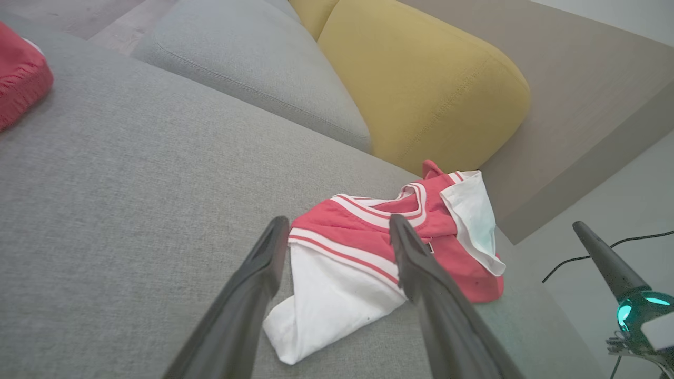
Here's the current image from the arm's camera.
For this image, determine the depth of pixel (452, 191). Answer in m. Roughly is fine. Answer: That's 0.31m.
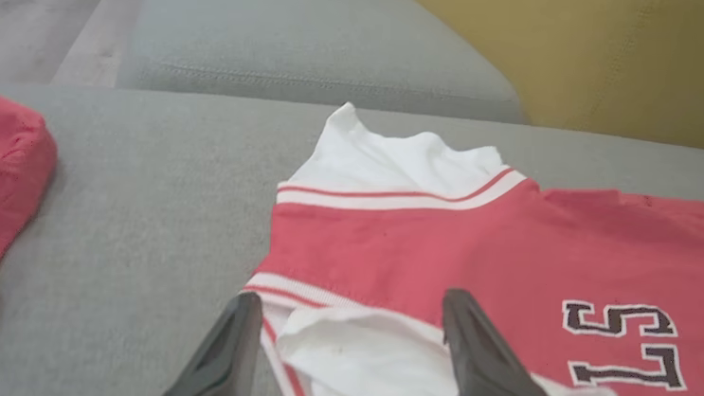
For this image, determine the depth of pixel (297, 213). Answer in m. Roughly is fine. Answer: That's 0.25m.
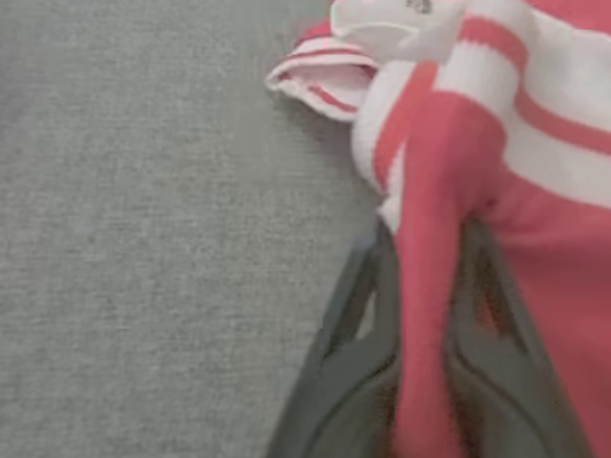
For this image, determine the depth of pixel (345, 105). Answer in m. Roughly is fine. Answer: That's 0.20m.
